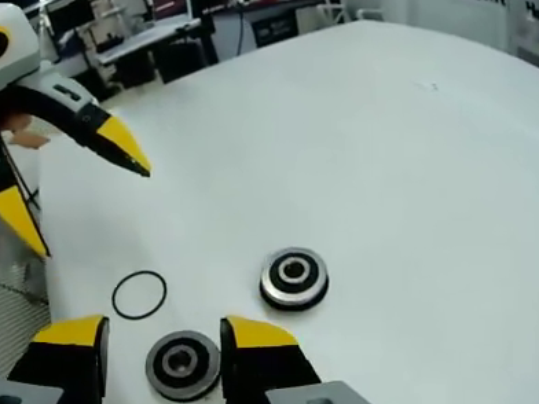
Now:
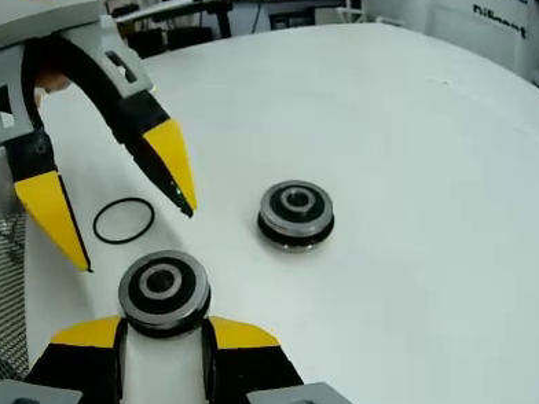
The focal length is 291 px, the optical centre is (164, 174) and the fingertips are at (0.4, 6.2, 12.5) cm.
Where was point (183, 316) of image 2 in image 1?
[201, 390]
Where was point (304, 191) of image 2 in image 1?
[300, 260]
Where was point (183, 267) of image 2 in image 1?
[197, 346]
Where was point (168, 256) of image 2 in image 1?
[184, 336]
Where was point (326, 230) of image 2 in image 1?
[322, 292]
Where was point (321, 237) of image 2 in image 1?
[317, 299]
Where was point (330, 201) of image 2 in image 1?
[324, 263]
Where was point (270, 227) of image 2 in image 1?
[271, 298]
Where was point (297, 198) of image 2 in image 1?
[293, 268]
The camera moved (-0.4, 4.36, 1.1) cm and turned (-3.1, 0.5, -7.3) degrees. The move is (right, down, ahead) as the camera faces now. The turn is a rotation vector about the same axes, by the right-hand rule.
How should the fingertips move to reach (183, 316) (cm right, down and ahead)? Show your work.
Same point in image 1: (201, 390)
Lens distortion: too large to triangulate
Estimated depth ~ 11.0 cm
Right of the camera ~ 0.8 cm
Down from the camera ~ 5.9 cm
Offset = (right, down, depth) - fingertips = (0.8, 5.9, 11.0) - (0.4, 6.2, 12.5) = (0.4, -0.3, -1.5) cm
Between the fingers? yes
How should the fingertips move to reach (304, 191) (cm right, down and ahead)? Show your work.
Same point in image 1: (300, 260)
Lens distortion: too large to triangulate
Estimated depth ~ 14.9 cm
Right of the camera ~ 7.8 cm
Down from the camera ~ 1.0 cm
Offset = (right, down, depth) - fingertips = (7.8, 1.0, 14.9) - (0.4, 6.2, 12.5) = (7.4, -5.2, 2.4) cm
Between the fingers? no
